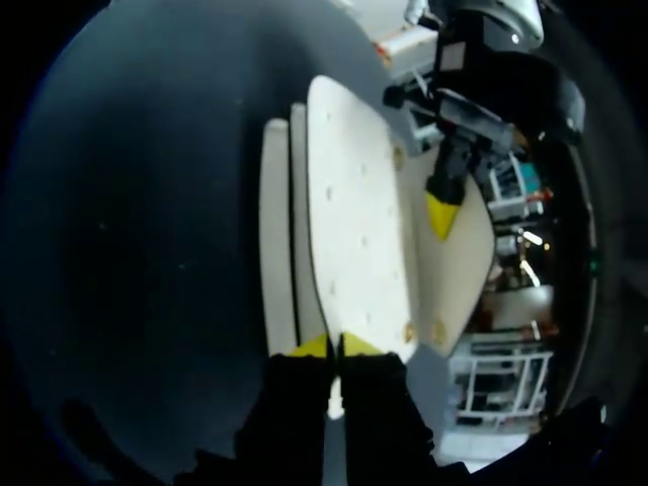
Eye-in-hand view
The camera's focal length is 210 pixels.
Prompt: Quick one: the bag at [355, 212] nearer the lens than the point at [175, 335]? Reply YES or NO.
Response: NO.

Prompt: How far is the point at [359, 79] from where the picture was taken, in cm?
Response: 30.6 cm.

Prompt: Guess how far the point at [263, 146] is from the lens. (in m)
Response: 0.146 m.

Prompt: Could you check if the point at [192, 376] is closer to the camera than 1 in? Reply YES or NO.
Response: NO.

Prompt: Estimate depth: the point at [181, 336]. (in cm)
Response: 9.1 cm.

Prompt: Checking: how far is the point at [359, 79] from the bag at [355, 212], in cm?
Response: 34.6 cm.

